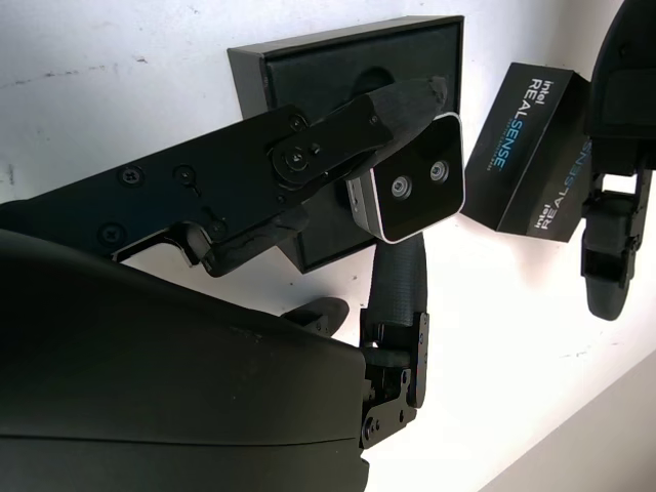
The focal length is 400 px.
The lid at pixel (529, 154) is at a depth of 22.6 cm.
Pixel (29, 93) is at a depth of 13.2 cm.
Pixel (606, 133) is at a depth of 19.3 cm.
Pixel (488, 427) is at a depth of 47.8 cm.
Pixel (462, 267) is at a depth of 30.0 cm.
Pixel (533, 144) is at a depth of 22.4 cm.
